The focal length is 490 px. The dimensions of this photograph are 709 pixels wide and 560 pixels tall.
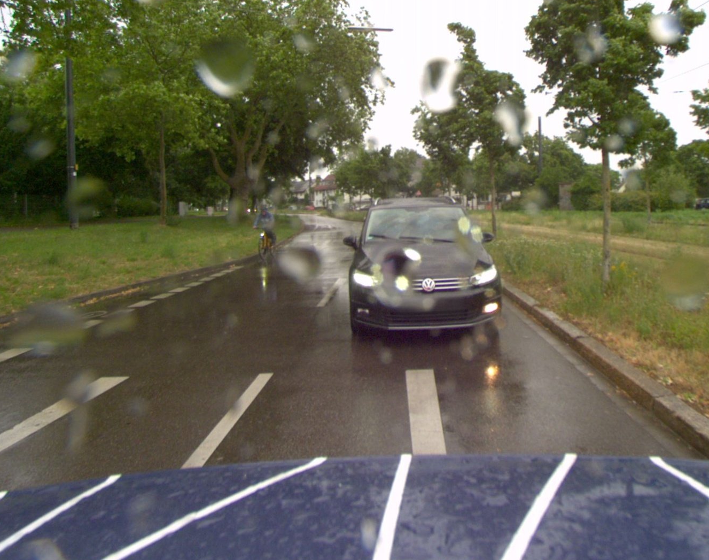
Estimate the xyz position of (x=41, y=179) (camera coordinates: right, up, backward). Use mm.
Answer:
(-15551, 5207, -26076)

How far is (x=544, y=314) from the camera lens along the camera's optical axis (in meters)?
6.32

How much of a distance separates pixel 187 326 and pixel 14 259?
23.7 ft

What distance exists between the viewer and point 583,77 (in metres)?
6.30

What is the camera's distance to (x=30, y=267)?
1147cm

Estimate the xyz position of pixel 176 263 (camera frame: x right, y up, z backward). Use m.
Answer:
(-4.63, 0.53, -13.68)

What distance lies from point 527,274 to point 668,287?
6.96ft

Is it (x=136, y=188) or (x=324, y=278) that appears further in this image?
(x=136, y=188)

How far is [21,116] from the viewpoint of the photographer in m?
25.5

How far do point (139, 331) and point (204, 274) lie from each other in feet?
18.0

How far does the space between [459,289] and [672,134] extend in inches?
806

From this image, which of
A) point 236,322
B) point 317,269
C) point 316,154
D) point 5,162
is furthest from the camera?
point 316,154

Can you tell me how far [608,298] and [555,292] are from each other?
908 mm

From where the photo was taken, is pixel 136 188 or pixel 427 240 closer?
pixel 427 240

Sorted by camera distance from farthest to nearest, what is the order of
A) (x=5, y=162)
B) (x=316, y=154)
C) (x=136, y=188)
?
(x=136, y=188) → (x=316, y=154) → (x=5, y=162)

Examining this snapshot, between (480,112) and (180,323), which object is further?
(480,112)

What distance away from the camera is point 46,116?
2897cm

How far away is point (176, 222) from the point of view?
22.6 meters

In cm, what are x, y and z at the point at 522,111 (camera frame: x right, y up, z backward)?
(508, 498, -1352)

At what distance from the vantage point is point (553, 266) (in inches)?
354

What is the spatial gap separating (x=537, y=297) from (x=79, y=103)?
2091cm

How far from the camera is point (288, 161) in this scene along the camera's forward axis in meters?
35.9

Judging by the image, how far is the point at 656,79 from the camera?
6.04m
